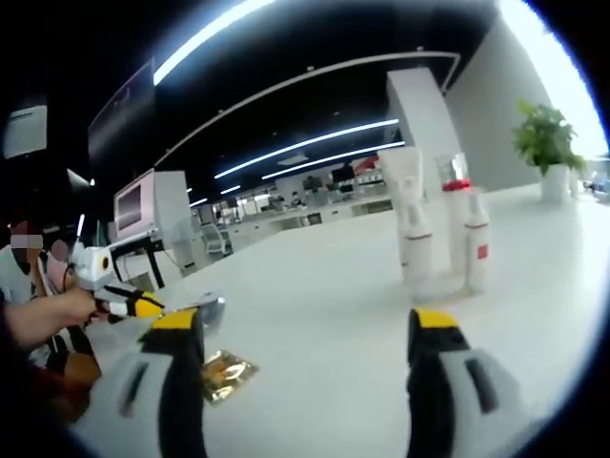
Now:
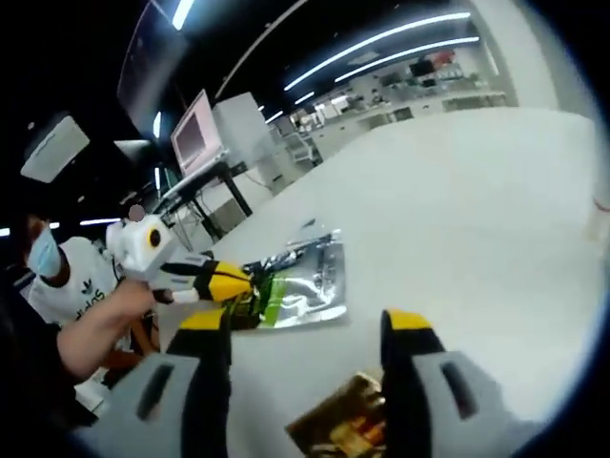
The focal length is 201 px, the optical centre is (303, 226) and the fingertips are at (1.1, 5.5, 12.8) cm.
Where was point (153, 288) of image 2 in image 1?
[97, 297]
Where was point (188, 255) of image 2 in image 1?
[122, 284]
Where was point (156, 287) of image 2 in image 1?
[99, 297]
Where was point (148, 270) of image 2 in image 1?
[97, 282]
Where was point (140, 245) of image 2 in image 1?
[96, 263]
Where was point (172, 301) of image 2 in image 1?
[109, 311]
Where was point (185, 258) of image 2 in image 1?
[120, 285]
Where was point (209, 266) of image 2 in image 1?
[137, 293]
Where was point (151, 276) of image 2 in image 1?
[97, 288]
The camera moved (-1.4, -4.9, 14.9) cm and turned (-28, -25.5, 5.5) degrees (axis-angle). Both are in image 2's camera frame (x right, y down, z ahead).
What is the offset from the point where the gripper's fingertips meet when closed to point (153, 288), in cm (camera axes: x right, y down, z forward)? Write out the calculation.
Same point in image 1: (97, 297)
Lens distortion: too large to triangulate
Estimated depth ≈ 17.9 cm
Right of the camera ≈ -17.7 cm
Down from the camera ≈ 7.4 cm
Offset = (right, down, depth) - fingertips = (-17.7, 7.4, 17.9) - (1.1, 5.5, 12.8) = (-18.8, 1.9, 5.1) cm
Is that point where the fingertips would close? no
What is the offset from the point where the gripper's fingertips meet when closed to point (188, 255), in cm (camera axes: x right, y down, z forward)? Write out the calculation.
Same point in image 1: (122, 284)
Lens distortion: too large to triangulate
Estimated depth ≈ 23.7 cm
Right of the camera ≈ -15.7 cm
Down from the camera ≈ 3.9 cm
Offset = (right, down, depth) - fingertips = (-15.7, 3.9, 23.7) - (1.1, 5.5, 12.8) = (-16.8, -1.6, 10.9) cm
Is that point where the fingertips would close? no
